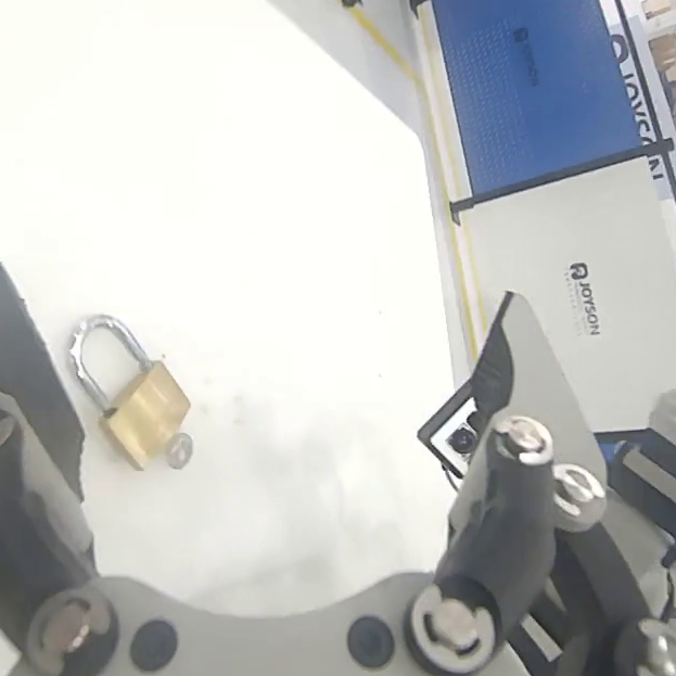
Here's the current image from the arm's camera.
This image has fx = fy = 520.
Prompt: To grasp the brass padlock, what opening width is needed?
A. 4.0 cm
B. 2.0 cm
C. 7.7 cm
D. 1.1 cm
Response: A

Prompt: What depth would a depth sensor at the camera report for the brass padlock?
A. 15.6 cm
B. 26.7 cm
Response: B

